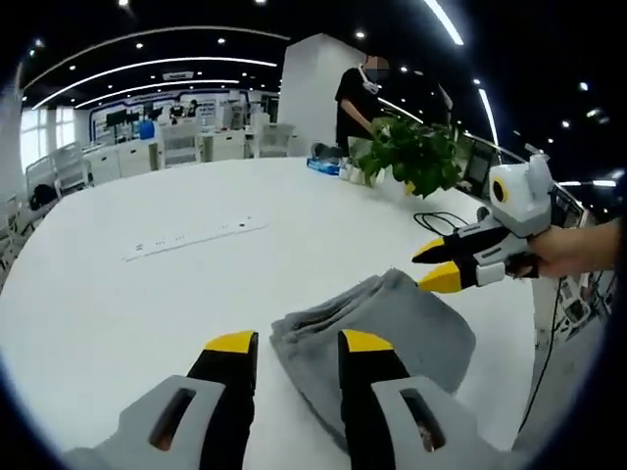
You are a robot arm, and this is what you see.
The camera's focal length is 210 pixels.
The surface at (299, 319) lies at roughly 7.5 in from the camera.
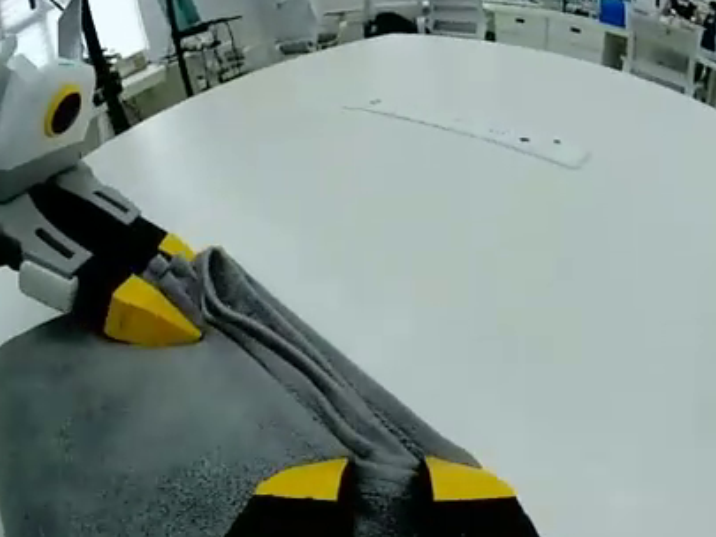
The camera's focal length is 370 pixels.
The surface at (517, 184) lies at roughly 10.4 in from the camera.
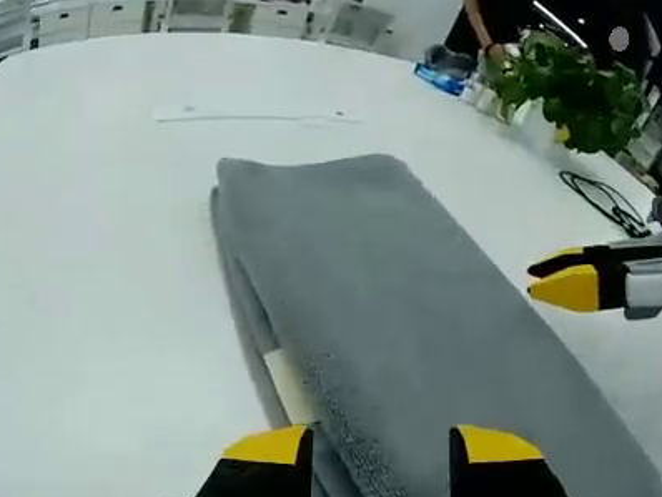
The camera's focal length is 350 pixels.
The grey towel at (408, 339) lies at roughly 7.0 in from the camera.
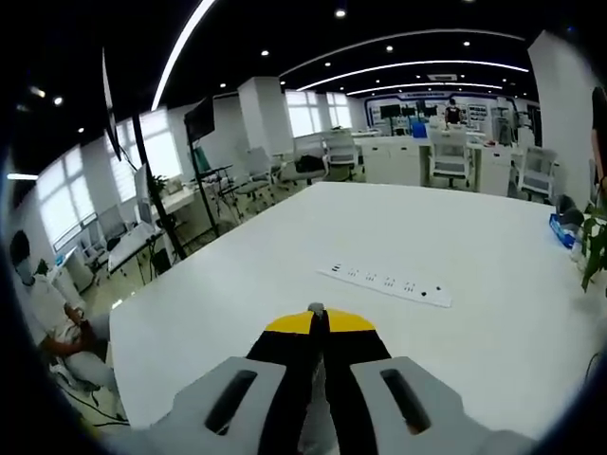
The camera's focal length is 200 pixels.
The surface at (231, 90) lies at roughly 157.2 in from the camera.
